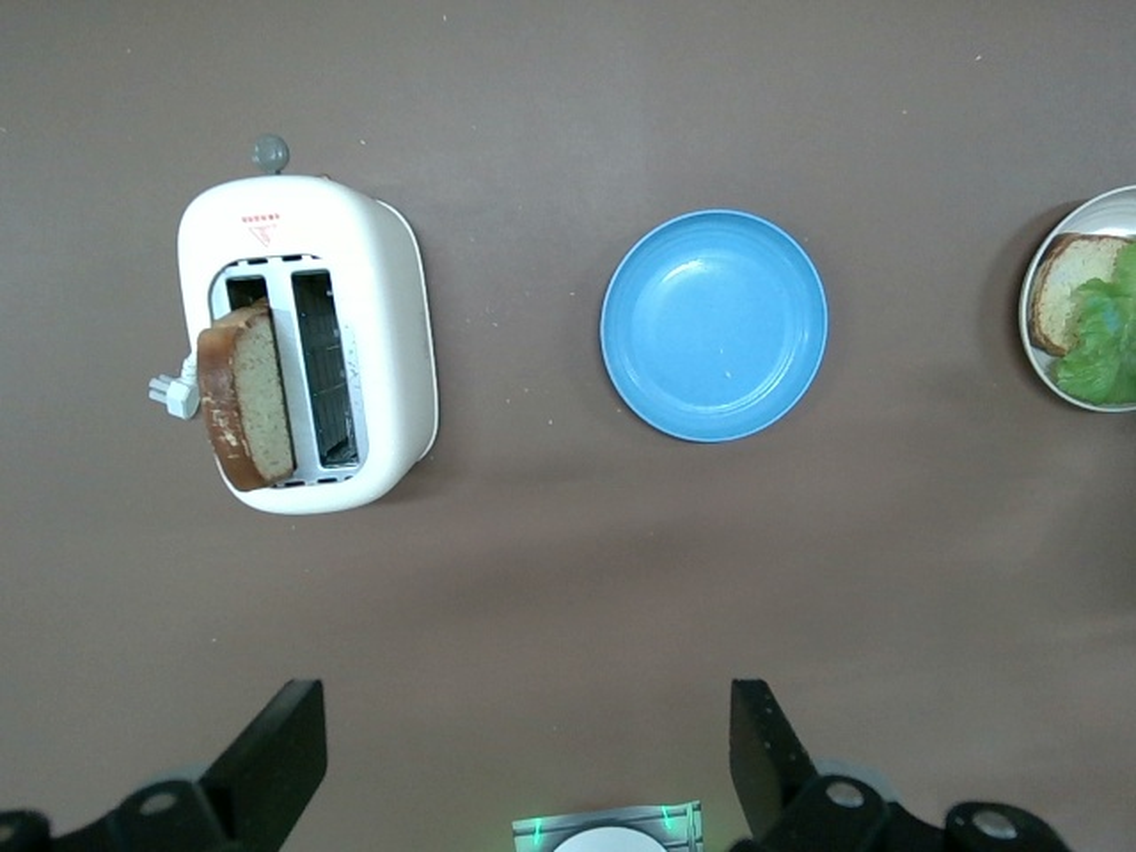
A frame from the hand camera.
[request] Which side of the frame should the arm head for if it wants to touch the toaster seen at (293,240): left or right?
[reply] Left
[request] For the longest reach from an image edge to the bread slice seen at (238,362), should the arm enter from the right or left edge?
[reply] Right
